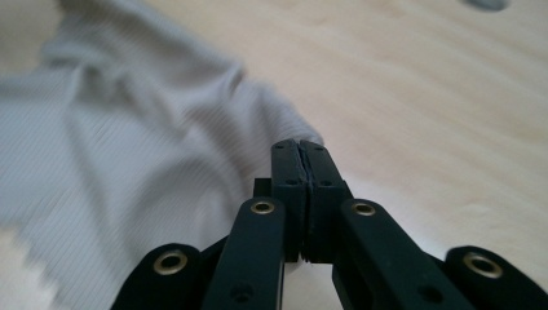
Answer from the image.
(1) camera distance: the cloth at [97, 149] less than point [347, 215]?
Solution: No
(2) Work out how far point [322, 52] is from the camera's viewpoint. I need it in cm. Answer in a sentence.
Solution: Measured from the camera, point [322, 52] is 22.4 centimeters away.
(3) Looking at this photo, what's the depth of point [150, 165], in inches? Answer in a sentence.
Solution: Seen from the camera, point [150, 165] lies at a depth of 6.3 inches.
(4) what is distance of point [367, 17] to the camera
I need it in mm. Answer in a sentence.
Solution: Point [367, 17] lies at roughly 250 millimeters from the camera.
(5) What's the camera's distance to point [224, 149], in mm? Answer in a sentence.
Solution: From where the picture was taken, point [224, 149] is about 143 millimeters away.
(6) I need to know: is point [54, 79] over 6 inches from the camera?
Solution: Yes
